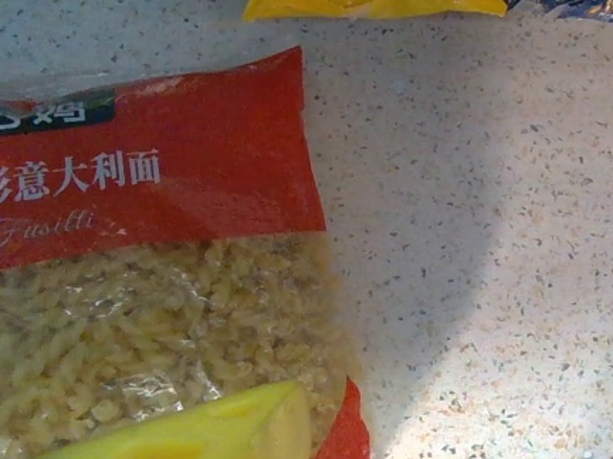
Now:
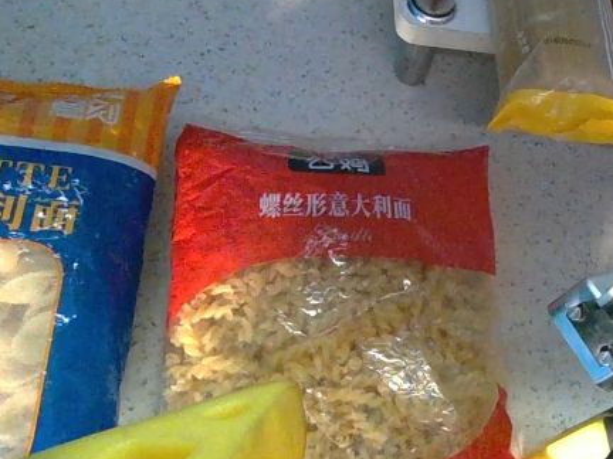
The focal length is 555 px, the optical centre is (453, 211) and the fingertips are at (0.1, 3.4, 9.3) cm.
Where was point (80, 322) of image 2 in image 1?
out of view
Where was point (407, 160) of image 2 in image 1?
[155, 91]
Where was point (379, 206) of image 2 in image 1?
[104, 170]
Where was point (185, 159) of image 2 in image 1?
out of view
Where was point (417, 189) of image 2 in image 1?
[172, 131]
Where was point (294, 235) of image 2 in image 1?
out of view
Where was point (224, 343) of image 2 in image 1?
out of view
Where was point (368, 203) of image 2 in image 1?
[84, 169]
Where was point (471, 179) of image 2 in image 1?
[272, 99]
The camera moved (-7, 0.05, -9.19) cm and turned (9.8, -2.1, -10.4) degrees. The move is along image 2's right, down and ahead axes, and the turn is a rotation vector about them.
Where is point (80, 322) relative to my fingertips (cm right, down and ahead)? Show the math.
In image 1: out of view, so can't triangulate
Estimated depth ≈ 22.3 cm
Right of the camera ≈ -15.2 cm
Down from the camera ≈ 4.5 cm
From the fingertips = (right, down, depth) - fingertips = (-15.2, 4.5, 22.3) - (0.1, 3.4, 9.3) = (-15.3, 1.1, 13.0) cm
Between the fingers? no
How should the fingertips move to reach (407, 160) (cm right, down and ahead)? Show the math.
In image 1: (155, 91)
Lens distortion: small
Corrected for the turn = (155, 91) rotated by (-9.8, 2.1, 10.4) degrees = (206, 141)
Shift in x = 206 - 407 = -201 px
Pixels from centre = 206 - 453 = -247 px
Depth = (focal length × move right - pixels from centre × move ahead) / shift = (555 × (-7) - (-247) × (-9.19)) / (-201) = (-3885 - 2269.93) / (-201) = -6154.93 / (-201) = 30.6 cm
Right of the camera = (x - centre x) × depth / focal length = (407 - 453) × 30.6 / 555 = -2.5 cm
Down from the camera = (y - centre y) × depth / focal length = (160 - 211) × 30.6 / 555 = -2.8 cm
From the fingertips = (right, down, depth) - fingertips = (-2.5, -2.8, 30.6) - (0.1, 3.4, 9.3) = (-2.6, -6.2, 21.3) cm
Between the fingers? no
